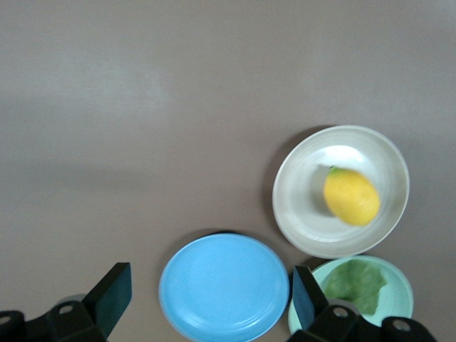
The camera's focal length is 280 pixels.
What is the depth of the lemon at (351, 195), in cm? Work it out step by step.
Actual size ≈ 6.7 cm
Endpoints: (342, 220), (360, 174)
Size in pixels = √((360 − 342)² + (220 − 174)²) = 49 px
Distance from the camera = focal length × actual size / size in pixels = 280 × 6.7 / 49 = 38.3 cm
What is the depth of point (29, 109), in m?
0.39
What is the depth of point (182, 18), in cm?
36.5
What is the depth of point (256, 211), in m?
0.42
